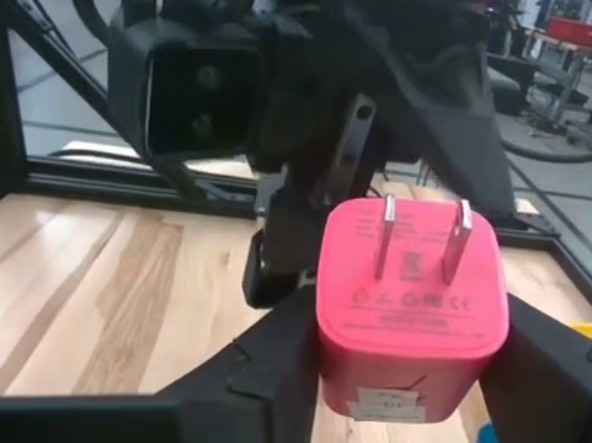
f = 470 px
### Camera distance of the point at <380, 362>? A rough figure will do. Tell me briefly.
Roughly 3 in from the viewpoint.

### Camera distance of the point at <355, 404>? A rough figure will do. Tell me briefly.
Roughly 4 in from the viewpoint.

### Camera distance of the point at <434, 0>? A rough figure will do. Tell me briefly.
Roughly 5 in from the viewpoint.

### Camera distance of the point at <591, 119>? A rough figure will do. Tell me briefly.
Roughly 172 in from the viewpoint.

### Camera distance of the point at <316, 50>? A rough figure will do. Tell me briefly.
Roughly 7 in from the viewpoint.

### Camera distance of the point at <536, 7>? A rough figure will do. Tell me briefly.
Roughly 172 in from the viewpoint.

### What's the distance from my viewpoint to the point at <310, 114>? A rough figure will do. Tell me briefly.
7 in or so.

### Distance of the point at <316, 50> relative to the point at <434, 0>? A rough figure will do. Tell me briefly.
Around 2 in.

